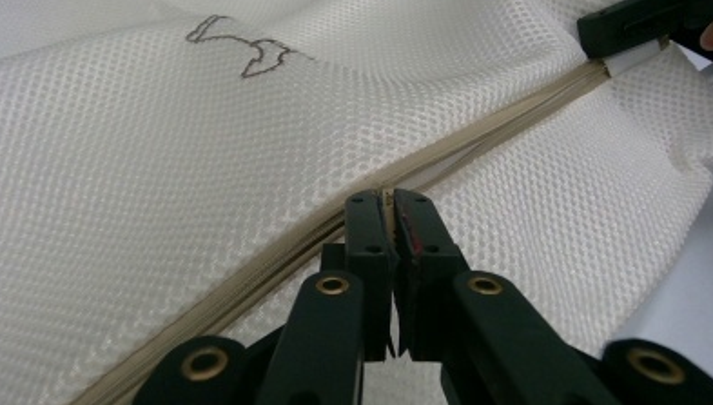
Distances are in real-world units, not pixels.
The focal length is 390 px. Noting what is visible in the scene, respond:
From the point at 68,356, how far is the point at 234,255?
0.167ft

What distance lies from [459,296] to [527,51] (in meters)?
0.171

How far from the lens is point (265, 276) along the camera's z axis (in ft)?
0.346

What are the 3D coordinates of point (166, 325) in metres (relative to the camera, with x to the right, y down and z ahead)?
(-0.048, 0.031, 0.097)

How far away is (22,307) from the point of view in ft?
0.412

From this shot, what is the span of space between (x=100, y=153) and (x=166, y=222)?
6.1 centimetres

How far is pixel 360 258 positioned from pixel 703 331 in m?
0.234

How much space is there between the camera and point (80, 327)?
109mm

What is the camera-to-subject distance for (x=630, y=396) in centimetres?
5.3

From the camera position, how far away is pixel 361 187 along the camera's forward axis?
120 mm

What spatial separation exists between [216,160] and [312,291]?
0.347 feet

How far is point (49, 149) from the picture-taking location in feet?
0.538

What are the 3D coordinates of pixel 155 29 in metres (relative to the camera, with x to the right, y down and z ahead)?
(-0.102, -0.088, 0.195)

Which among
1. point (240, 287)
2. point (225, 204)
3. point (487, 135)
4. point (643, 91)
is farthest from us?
point (643, 91)

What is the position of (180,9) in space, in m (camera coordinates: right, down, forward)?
(-0.126, -0.138, 0.275)

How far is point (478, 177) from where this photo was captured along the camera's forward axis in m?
0.151

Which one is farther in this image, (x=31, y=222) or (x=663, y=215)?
(x=663, y=215)

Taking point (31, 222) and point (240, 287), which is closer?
point (240, 287)

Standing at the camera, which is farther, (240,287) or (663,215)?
(663,215)

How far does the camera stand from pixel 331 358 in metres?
0.056

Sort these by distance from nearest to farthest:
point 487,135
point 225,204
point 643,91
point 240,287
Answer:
1. point 240,287
2. point 225,204
3. point 487,135
4. point 643,91

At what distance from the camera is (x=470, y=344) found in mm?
63
